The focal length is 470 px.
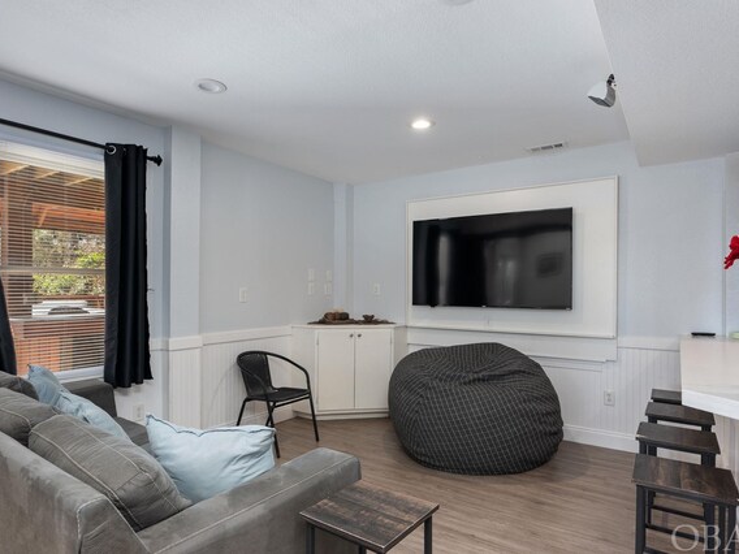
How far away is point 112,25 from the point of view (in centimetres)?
208

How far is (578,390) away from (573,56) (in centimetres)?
274

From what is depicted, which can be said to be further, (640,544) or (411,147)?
(411,147)

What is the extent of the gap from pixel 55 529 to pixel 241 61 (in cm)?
217

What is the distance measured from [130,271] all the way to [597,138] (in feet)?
11.8

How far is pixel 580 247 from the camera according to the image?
13.1ft

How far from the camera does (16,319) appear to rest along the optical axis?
8.90ft

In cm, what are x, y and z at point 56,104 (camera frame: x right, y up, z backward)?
(-195, 107, -288)

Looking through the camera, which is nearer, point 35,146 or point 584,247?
point 35,146

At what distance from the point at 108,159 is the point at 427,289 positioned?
2.99 metres

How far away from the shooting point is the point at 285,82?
266 cm

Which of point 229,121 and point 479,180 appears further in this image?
point 479,180

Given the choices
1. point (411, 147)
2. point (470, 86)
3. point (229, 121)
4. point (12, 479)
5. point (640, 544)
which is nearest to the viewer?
point (12, 479)

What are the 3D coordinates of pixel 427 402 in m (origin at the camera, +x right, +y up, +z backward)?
(0.42, -0.90, -3.35)

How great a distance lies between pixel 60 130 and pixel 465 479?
136 inches

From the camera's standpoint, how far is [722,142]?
122 inches

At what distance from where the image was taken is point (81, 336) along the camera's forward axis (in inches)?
120

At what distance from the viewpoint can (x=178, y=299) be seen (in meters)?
3.46

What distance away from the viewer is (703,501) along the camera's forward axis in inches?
62.2

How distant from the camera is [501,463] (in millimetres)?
3198

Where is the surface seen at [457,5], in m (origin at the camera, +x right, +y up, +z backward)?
(0.36, 1.11, -1.92)

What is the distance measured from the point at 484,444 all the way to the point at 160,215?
2.83 meters

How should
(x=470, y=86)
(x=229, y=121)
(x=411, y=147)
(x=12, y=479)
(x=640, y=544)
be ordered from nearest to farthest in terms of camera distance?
(x=12, y=479)
(x=640, y=544)
(x=470, y=86)
(x=229, y=121)
(x=411, y=147)
